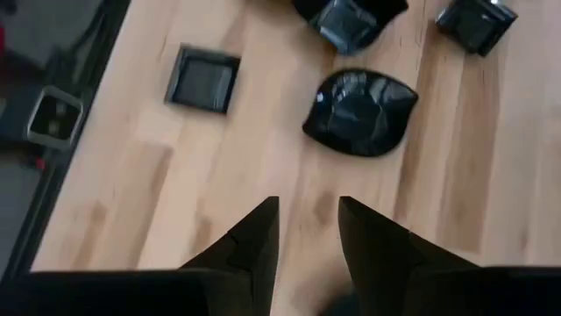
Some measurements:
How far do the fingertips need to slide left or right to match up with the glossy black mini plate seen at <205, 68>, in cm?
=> 9.1cm to the left to line up with the glossy black mini plate seen at <205, 68>.
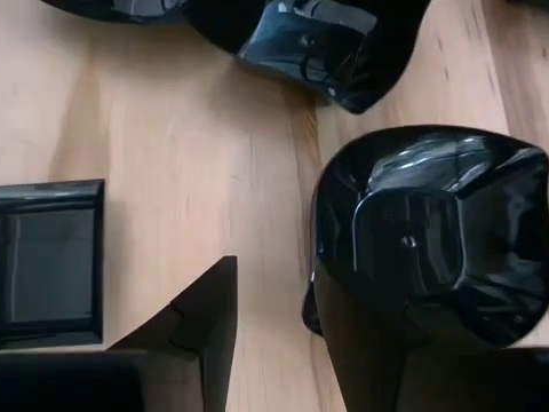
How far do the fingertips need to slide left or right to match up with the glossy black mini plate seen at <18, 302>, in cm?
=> 9.9cm to the left to line up with the glossy black mini plate seen at <18, 302>.
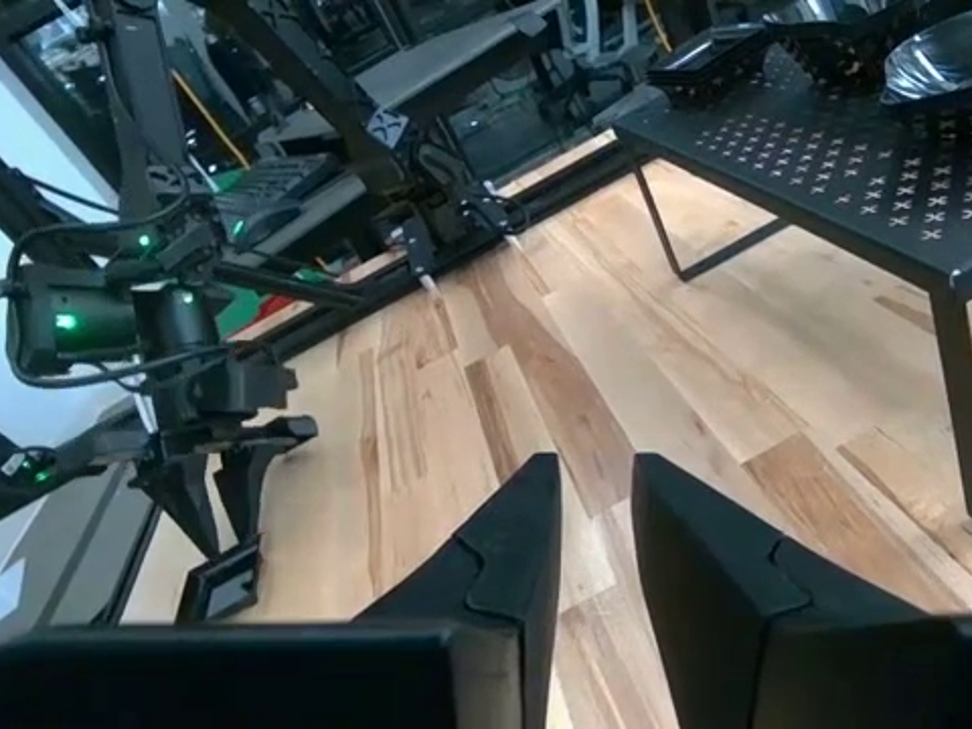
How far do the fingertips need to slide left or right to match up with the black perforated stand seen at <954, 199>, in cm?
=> 13.5cm to the right to line up with the black perforated stand seen at <954, 199>.
